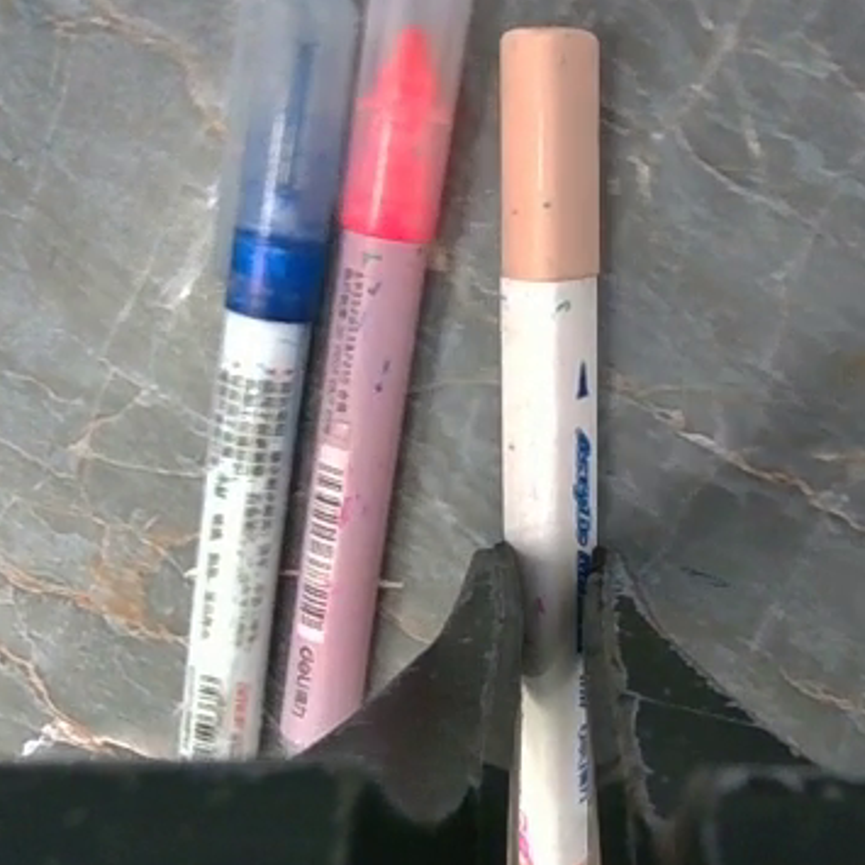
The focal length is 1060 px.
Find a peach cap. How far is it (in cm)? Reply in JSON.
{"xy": [549, 154], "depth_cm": 13.1}
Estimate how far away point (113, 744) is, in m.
0.171
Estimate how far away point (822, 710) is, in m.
0.155
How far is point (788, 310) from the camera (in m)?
0.140
